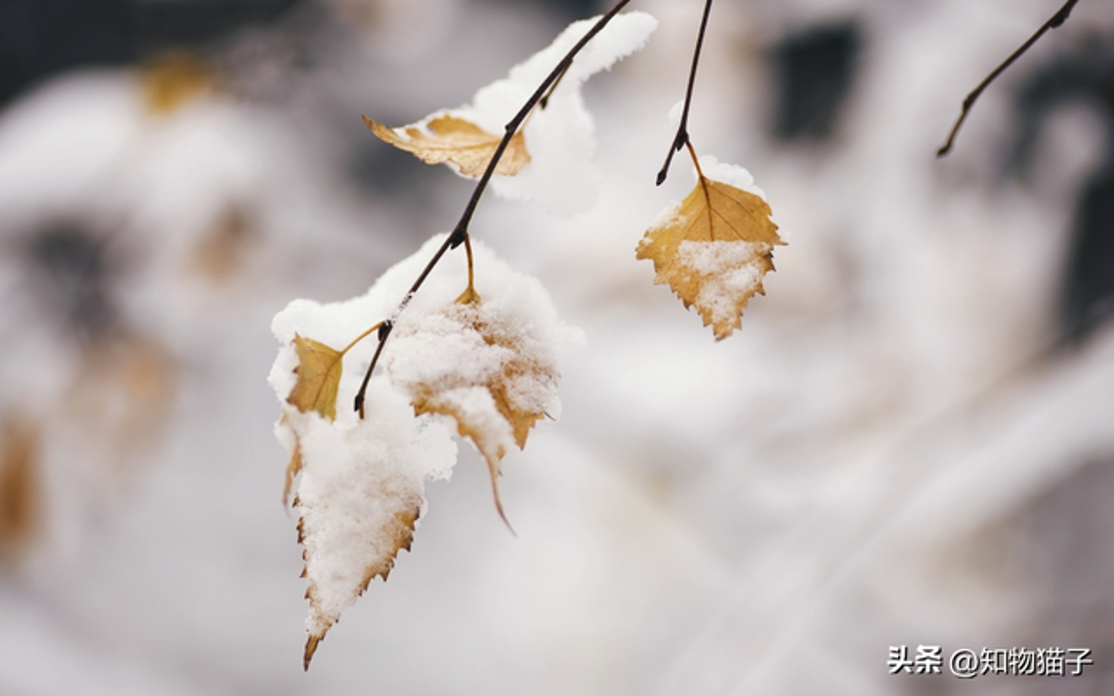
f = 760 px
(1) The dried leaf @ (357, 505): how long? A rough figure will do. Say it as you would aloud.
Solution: two inches
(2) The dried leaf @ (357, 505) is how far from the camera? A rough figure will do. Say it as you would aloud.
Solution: six inches
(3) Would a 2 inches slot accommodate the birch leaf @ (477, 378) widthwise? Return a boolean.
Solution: true
